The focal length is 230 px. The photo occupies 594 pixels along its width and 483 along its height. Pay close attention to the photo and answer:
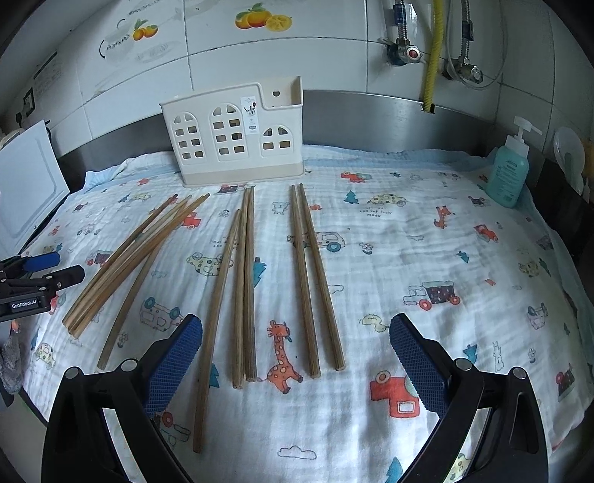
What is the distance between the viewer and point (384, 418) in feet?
0.346

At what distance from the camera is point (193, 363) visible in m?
0.138

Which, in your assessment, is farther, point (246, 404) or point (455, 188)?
point (455, 188)

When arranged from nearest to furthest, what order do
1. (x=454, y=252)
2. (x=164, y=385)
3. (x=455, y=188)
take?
1. (x=164, y=385)
2. (x=454, y=252)
3. (x=455, y=188)

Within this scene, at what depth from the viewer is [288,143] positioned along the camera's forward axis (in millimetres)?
293

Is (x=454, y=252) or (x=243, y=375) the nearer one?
(x=243, y=375)

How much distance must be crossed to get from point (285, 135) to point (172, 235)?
0.188 metres

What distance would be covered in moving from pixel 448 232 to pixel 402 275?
100mm

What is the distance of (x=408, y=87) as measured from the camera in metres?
0.341

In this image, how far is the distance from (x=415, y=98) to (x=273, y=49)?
282mm

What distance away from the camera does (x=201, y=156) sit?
29.9 cm

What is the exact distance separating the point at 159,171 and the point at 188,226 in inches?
9.02

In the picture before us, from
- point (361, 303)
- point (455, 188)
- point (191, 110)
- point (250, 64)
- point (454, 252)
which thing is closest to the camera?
point (361, 303)

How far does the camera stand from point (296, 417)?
0.371ft

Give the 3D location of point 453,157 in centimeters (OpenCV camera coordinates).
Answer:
(32.5, -17.8, 38.6)

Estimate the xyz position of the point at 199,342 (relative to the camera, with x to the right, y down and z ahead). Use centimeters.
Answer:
(-4.8, 4.9, 10.0)

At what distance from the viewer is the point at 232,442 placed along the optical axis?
0.099 meters

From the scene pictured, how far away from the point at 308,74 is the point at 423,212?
30.9 cm

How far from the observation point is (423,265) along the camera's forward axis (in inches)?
7.77

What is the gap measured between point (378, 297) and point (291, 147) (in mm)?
221

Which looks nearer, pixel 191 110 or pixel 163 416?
pixel 163 416

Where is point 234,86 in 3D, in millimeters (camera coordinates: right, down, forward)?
(-74, -186, 229)

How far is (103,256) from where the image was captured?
0.224 metres
